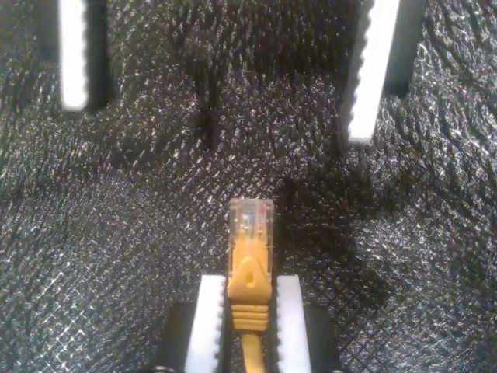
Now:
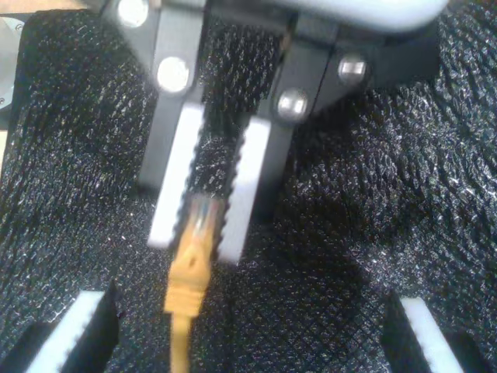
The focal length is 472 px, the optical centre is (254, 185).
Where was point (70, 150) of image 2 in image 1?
[49, 119]
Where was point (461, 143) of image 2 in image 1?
[464, 91]
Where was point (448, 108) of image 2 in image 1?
[449, 54]
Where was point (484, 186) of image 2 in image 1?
[489, 136]
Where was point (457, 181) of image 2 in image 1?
[459, 132]
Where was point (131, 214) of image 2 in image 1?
[116, 183]
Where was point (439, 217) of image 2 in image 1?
[442, 172]
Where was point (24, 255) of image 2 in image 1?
[9, 230]
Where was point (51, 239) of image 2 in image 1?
[36, 213]
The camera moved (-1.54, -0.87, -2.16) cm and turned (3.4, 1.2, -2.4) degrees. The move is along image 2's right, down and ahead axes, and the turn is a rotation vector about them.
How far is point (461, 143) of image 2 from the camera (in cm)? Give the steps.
Same point in image 1: (464, 91)
Lens distortion: small
Without the rotation = (464, 91) rotated by (-3.4, -1.2, 2.4) degrees = (453, 129)
Disparity in y = 129 - 143 = -14 px
Pixels from centre = 129 - 185 = -56 px
Depth = (focal length * move down - pixels from centre * move ahead) / disparity = (472 * (-0.87) - (-56) * (-2.16)) / (-14) = (-410.64 - 120.96) / (-14) = -531.6 / (-14) = 38.0 cm
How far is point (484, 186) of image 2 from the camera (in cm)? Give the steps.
Same point in image 1: (489, 136)
Lens distortion: small
Without the rotation = (489, 136) rotated by (-3.4, -1.2, 2.4) degrees = (477, 174)
Disparity in y = 174 - 186 = -12 px
Pixels from centre = 174 - 185 = -11 px
Depth = (focal length * move down - pixels from centre * move ahead) / disparity = (472 * (-0.87) - (-11) * (-2.16)) / (-12) = (-410.64 - 23.76) / (-12) = -434.4 / (-12) = 36.2 cm
